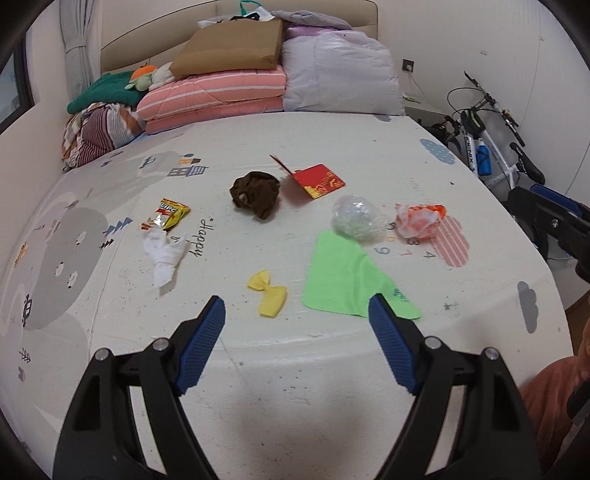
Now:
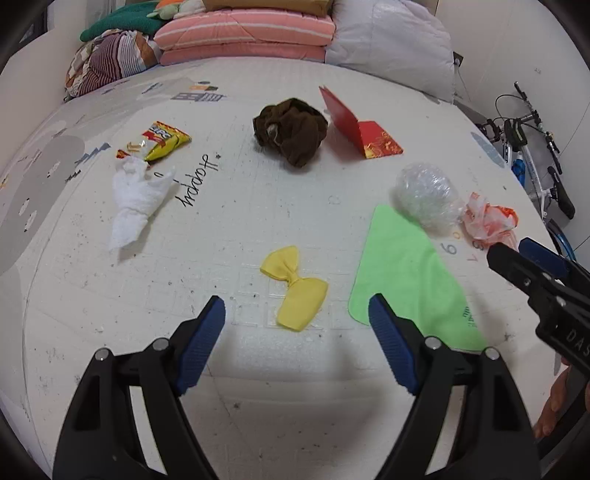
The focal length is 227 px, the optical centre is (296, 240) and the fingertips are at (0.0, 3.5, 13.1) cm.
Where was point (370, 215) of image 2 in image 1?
[316, 240]
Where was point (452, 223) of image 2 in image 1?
[380, 232]
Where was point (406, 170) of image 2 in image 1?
[336, 203]
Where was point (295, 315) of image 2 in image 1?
[269, 309]
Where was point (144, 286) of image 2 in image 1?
[180, 307]
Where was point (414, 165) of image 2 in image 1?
[340, 199]
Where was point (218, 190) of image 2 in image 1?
[216, 243]
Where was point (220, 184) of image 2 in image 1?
[216, 238]
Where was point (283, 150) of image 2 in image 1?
[252, 209]
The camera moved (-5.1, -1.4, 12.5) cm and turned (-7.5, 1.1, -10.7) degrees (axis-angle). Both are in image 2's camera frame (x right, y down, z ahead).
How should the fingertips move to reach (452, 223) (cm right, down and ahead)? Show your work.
Match in image 1: (380, 232)
Lens distortion: too large to triangulate
Depth by eye ≈ 21.4 cm
Right of the camera ≈ 17.8 cm
Down from the camera ≈ -1.8 cm
Offset = (right, down, depth) - fingertips = (17.8, -1.8, 21.4) - (0.0, 3.5, 13.1) = (17.8, -5.3, 8.3) cm
Between the fingers? no
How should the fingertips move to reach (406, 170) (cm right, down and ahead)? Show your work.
Match in image 1: (336, 203)
Lens distortion: too large to triangulate
Depth by eye ≈ 22.2 cm
Right of the camera ≈ 12.3 cm
Down from the camera ≈ -7.8 cm
Offset = (right, down, depth) - fingertips = (12.3, -7.8, 22.2) - (0.0, 3.5, 13.1) = (12.3, -11.3, 9.1) cm
Between the fingers? no
